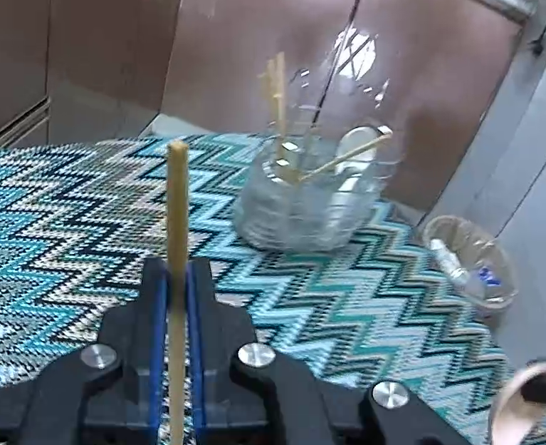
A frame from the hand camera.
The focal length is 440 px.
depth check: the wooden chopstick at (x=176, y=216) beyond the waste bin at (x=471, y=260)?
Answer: No.
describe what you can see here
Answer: a dark gripper with blue-lined jaws holds a thin wooden stick over a surface covered in a zigzag patterned cloth. a clear container with more sticks in it stands further back, and a small bin with some litter is off to the right. behind it all are brownish panels and a grey surface on the right.
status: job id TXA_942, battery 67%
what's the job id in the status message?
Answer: the job id is TXA_942.
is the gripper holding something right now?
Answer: yes, it's holding a thin wooden stick upright between its jaws.
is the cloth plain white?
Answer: no, it has a zigzag pattern.
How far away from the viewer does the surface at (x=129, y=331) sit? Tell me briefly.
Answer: Seen from the camera, the surface at (x=129, y=331) lies at a depth of 9.7 cm.
